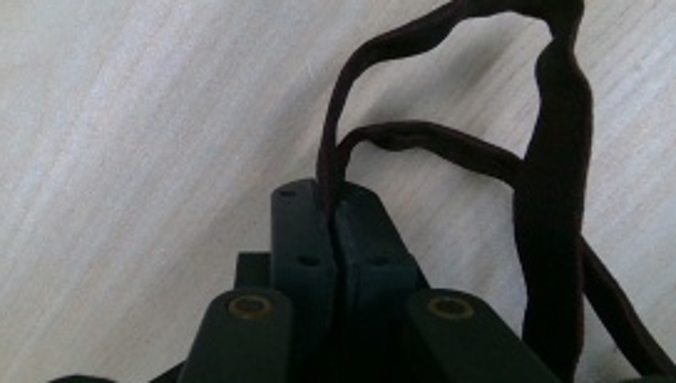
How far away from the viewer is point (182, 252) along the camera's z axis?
0.371 ft

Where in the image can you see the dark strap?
(552, 177)

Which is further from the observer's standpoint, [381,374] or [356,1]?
[356,1]

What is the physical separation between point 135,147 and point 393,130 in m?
0.054

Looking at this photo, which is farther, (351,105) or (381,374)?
(351,105)

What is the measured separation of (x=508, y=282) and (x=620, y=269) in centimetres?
2.1

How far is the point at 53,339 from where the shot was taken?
0.376ft

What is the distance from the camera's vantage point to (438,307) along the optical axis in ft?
0.256

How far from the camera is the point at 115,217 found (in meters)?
0.113

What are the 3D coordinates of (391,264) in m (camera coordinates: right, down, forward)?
(0.008, 0.011, 0.080)

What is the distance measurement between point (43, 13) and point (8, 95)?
1.9 centimetres

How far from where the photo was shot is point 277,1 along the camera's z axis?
111 millimetres

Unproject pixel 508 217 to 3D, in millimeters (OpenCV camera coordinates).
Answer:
(34, 5, 112)

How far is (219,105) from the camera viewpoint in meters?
0.112

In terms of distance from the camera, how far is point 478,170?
11.0 centimetres

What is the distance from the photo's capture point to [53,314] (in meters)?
0.114

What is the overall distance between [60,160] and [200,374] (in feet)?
0.247
